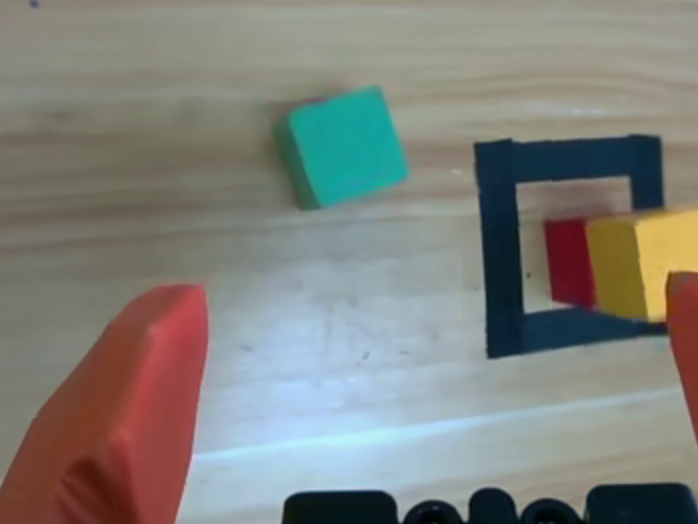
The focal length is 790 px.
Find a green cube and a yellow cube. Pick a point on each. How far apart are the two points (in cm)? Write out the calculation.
Green cube: pixel (341, 147), depth ≈ 31.5 cm
Yellow cube: pixel (639, 249), depth ≈ 30.9 cm
Gap in the image plane ≈ 12.4 cm
Depth gap = 31.5 − 30.9 = 0.6 cm
Distance = √(gap in the image plane² + depth gap²) = √(12.4² + 0.6²) = 12.4 cm
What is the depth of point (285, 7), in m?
0.348
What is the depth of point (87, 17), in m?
0.326
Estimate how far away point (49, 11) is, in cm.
32.2
